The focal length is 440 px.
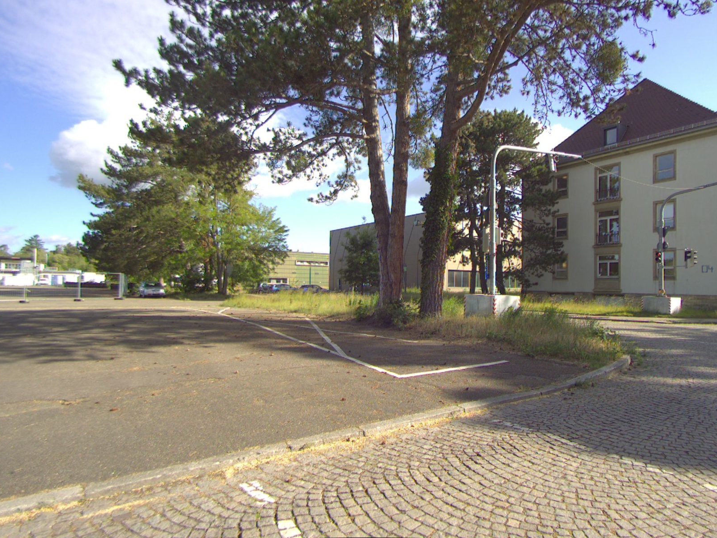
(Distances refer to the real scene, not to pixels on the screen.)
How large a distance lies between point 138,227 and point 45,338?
40590mm

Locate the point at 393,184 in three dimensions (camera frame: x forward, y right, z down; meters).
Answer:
(13.49, 1.07, -2.49)

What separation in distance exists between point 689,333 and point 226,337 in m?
13.4

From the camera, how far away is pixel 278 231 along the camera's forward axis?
41517 millimetres

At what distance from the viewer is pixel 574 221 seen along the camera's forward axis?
3778 centimetres

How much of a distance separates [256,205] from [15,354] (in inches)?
1319

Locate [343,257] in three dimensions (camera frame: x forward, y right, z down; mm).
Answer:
(43025, -1377, -1080)

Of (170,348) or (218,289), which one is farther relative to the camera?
(218,289)

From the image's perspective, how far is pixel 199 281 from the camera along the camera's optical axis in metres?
41.8

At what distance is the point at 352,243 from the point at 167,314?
31.6m

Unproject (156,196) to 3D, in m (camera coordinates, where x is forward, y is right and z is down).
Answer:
(42.22, -18.98, -6.60)

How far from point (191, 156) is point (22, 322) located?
239 inches

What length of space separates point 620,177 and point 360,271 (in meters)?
23.3

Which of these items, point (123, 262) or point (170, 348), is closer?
point (170, 348)

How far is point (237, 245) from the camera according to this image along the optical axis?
39449 millimetres

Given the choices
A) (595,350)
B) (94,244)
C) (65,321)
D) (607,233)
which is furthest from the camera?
(94,244)

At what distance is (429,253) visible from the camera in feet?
45.0

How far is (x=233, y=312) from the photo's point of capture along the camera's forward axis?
596 inches

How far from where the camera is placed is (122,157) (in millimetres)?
45386

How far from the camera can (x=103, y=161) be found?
44.1 meters

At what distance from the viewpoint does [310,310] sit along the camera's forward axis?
1734cm

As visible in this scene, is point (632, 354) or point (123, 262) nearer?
point (632, 354)

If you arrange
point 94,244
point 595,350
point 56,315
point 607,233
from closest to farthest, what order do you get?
point 595,350, point 56,315, point 607,233, point 94,244
